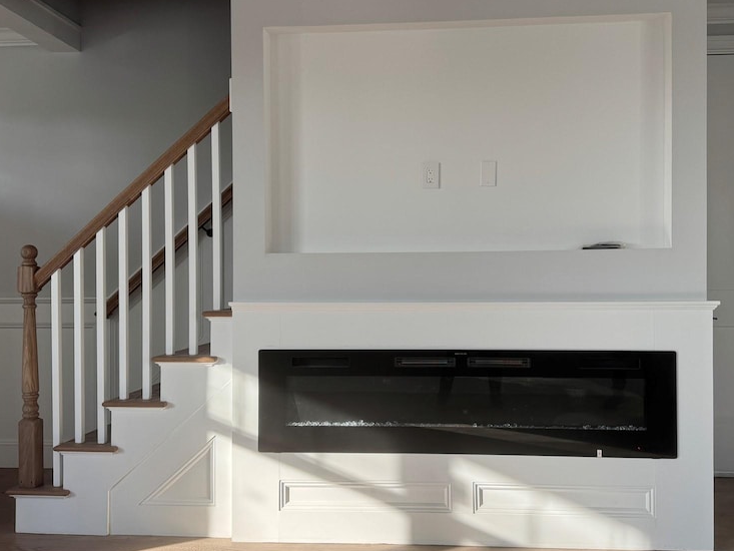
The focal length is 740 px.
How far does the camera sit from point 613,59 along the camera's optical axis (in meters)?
3.02

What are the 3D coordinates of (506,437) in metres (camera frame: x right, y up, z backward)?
(0.55, -0.64, -2.89)

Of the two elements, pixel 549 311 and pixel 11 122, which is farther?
pixel 11 122

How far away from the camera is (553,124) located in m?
3.06

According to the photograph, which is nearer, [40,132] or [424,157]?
[424,157]

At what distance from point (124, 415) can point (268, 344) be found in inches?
27.1

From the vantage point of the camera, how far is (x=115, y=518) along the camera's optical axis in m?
3.13

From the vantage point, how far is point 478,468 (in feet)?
9.51

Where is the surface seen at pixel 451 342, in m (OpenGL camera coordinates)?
(0.33, -0.26, -2.92)

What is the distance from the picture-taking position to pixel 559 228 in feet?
10.0

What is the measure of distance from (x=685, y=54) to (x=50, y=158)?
337 centimetres

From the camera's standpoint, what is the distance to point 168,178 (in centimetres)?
316

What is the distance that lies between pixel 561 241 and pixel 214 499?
1782 millimetres

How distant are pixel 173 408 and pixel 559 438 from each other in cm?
157

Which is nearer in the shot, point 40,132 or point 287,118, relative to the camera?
point 287,118

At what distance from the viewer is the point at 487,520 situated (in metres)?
2.89

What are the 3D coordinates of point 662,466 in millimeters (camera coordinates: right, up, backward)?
(1138, -735, -2797)

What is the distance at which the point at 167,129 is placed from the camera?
13.8 feet

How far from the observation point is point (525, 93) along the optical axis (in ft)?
10.1

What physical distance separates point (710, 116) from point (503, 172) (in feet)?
5.00

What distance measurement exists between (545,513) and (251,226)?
5.37ft
